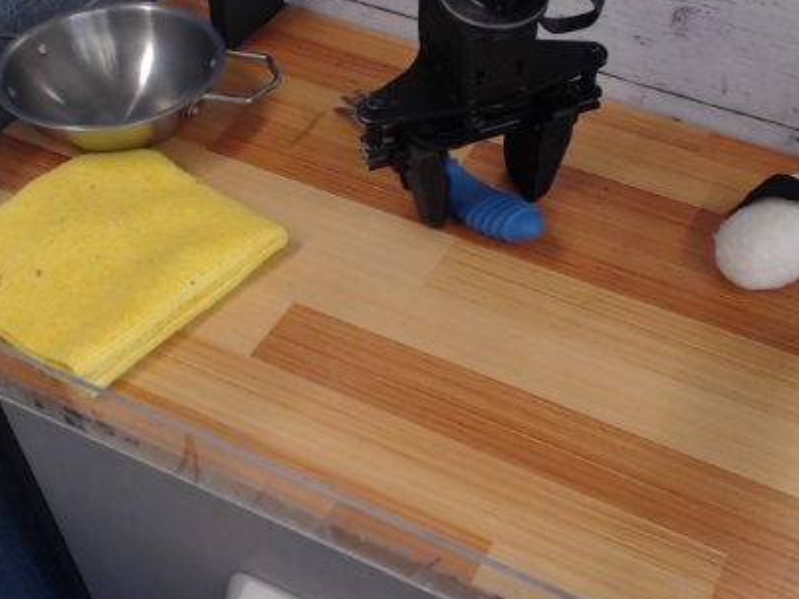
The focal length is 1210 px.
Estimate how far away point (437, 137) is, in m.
0.465
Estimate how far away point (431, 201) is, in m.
0.480
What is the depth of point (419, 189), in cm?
47.0
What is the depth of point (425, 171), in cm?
46.4
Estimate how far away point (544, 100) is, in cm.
47.9
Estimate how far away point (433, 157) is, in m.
0.459
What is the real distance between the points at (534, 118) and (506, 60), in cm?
4.6
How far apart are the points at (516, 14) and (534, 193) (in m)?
0.108
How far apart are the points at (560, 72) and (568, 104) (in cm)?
1.5
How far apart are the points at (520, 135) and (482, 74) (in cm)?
6.4
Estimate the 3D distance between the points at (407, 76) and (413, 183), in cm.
4.1
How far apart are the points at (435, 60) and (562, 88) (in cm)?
5.2
